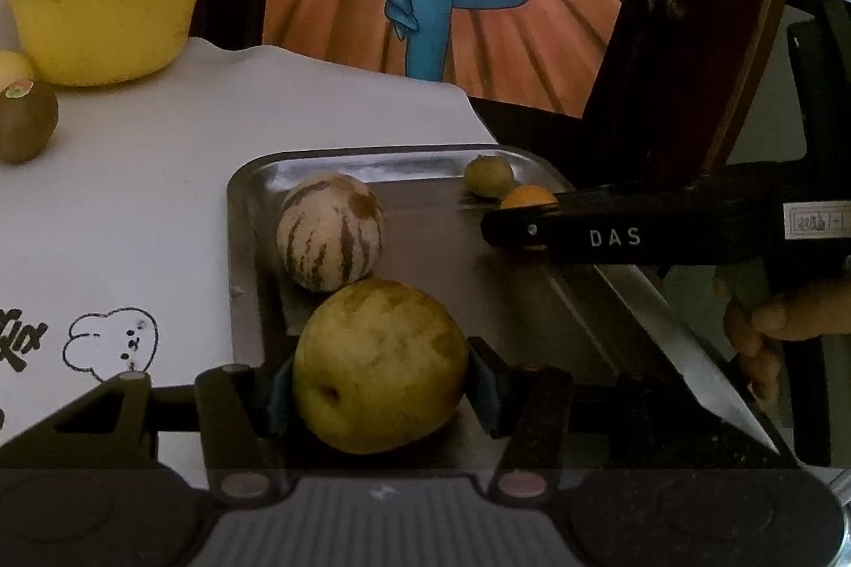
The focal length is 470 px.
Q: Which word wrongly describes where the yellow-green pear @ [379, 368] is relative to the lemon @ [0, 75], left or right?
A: left
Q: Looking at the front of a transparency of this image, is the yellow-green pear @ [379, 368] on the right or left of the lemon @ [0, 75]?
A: right
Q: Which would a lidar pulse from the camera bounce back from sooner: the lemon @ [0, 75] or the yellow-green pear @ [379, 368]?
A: the yellow-green pear
